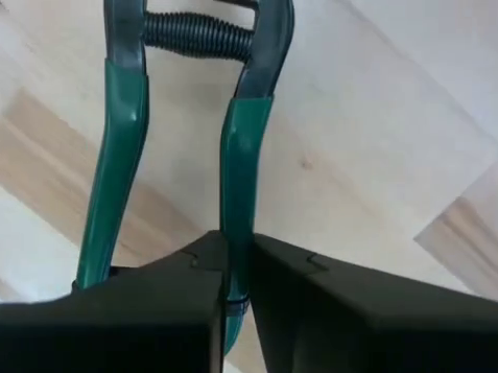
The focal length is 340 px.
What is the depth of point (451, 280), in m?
0.13
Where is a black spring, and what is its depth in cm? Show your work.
Location: (187, 32)
Endpoints: (144, 26), (250, 44)
Size in pixels = √((250 - 144)² + (44 - 26)²) = 108 px
Physical size ≈ 2.6 cm
Depth = focal length × physical size / size in pixels = 340 × 2.6 / 108 = 8.2 cm
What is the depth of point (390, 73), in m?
0.12
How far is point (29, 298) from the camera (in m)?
0.15
